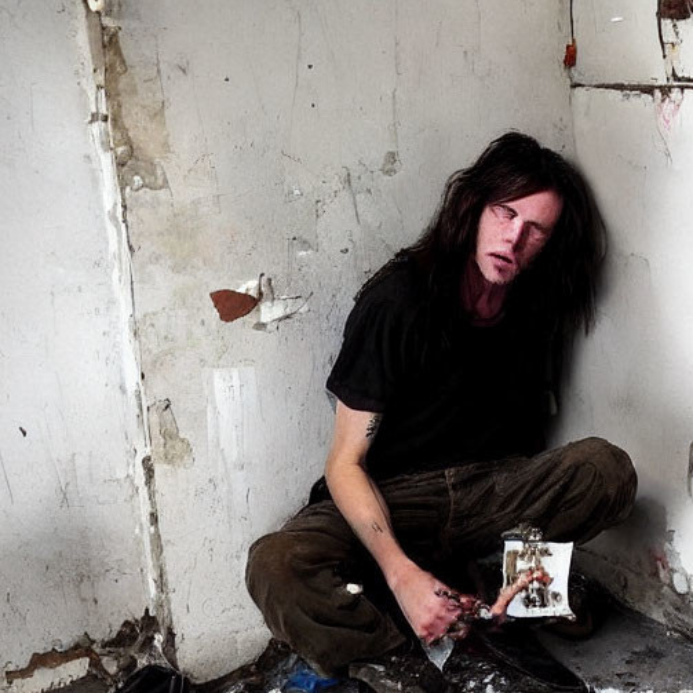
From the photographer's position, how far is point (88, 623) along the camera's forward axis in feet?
8.41

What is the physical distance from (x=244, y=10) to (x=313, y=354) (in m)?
0.84

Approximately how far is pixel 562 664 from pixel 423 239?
1.14 metres

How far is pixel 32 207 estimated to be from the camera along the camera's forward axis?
2225mm

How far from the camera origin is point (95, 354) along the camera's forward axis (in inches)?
93.3

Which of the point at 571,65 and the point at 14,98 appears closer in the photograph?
the point at 14,98

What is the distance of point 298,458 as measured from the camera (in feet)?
8.60

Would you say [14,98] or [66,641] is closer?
[14,98]

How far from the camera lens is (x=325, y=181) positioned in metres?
2.46

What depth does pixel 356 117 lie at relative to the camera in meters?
2.46

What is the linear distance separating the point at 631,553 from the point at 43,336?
165cm

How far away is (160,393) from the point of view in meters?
2.39

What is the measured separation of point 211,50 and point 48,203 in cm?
49

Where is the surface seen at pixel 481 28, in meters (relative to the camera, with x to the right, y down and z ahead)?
(0.34, -0.80, 2.55)

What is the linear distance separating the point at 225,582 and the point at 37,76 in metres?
1.30

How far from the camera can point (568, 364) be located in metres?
2.88

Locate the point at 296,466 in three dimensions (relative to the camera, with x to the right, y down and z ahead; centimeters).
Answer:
(-13, 31, 263)

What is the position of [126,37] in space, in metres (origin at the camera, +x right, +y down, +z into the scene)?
(-0.47, -0.66, 2.16)

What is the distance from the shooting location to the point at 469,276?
256 cm

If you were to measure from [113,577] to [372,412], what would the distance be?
2.54ft
